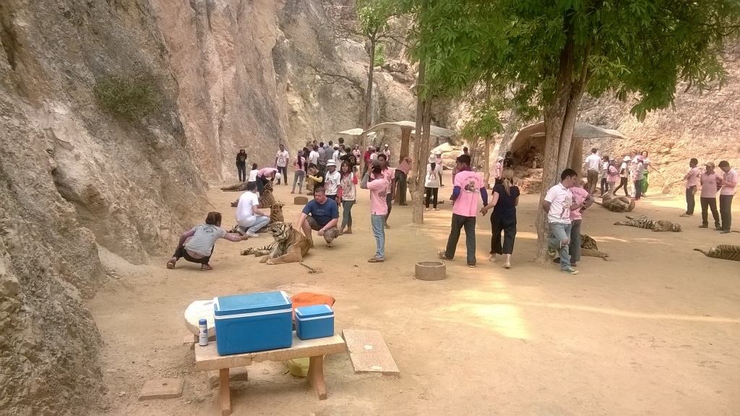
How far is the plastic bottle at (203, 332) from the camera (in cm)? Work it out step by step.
Edges: (203, 318), (203, 346)
Physical size ≈ 20.7 cm
Size in pixels = 346 − 318 = 28 px
Focal length ≈ 530 px
Distance from the camera = focal length × physical size / size in pixels = 530 × 20.7 / 28 = 391.8 cm
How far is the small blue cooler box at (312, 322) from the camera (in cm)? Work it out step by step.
Edges: (294, 322), (334, 322)
Physical size ≈ 30.8 cm
Size in pixels = 334 − 294 = 40 px
Distance from the camera = focal length × physical size / size in pixels = 530 × 30.8 / 40 = 408.1 cm
